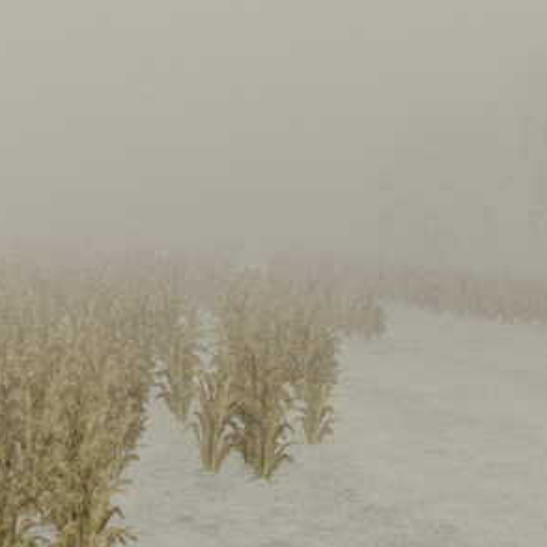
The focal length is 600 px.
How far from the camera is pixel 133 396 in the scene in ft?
32.2

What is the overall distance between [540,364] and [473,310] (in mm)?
9069

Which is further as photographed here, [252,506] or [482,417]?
[482,417]

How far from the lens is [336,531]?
828cm

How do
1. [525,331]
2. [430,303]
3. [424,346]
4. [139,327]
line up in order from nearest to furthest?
[139,327] → [424,346] → [525,331] → [430,303]

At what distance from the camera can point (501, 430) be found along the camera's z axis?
43.4 feet

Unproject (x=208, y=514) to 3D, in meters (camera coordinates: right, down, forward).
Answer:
(-0.93, 3.18, 8.24)

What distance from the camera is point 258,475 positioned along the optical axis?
9115 millimetres

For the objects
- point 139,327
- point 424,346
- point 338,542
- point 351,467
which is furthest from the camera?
point 424,346

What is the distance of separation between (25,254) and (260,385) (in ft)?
89.8

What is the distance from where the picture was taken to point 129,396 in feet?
31.8

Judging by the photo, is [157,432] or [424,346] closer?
[157,432]

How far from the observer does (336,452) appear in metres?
11.0

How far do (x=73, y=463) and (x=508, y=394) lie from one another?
12919mm

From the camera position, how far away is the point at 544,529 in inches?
359

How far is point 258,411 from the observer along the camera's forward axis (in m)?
9.05

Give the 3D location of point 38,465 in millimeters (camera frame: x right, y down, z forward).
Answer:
(-2952, 2373, 7343)

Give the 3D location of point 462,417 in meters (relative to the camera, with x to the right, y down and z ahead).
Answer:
(3.94, 3.03, 13.85)

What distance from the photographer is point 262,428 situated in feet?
29.8

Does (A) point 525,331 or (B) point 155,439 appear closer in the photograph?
(B) point 155,439

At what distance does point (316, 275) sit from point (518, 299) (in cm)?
1189

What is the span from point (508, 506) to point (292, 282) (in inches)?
651
